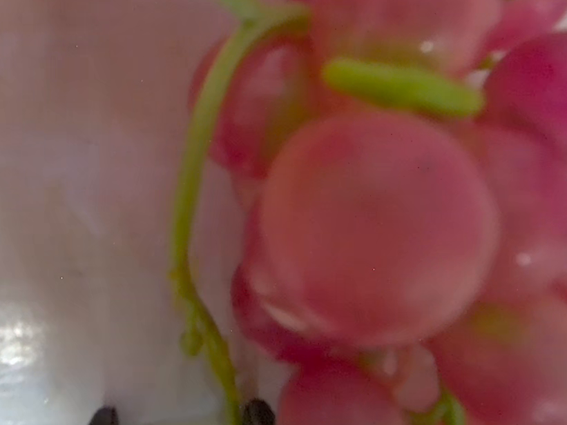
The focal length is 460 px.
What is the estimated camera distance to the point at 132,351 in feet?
0.30

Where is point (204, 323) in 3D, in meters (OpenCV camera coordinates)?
(-0.017, 0.020, 0.094)

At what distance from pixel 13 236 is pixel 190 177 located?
0.114ft

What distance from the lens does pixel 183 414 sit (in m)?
0.10

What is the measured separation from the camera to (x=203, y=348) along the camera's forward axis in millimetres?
96

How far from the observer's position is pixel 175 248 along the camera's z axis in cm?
8.7

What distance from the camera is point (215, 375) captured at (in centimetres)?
9.8

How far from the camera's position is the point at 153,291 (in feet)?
0.29

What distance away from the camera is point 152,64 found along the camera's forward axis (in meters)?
0.08

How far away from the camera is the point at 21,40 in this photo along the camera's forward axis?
6.9cm

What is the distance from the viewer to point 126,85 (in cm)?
7.6

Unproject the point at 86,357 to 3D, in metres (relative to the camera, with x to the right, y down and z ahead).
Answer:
(-0.040, 0.027, 0.090)

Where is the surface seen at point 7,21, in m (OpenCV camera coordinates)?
(-0.046, -0.030, 0.067)

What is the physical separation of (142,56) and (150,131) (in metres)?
0.01
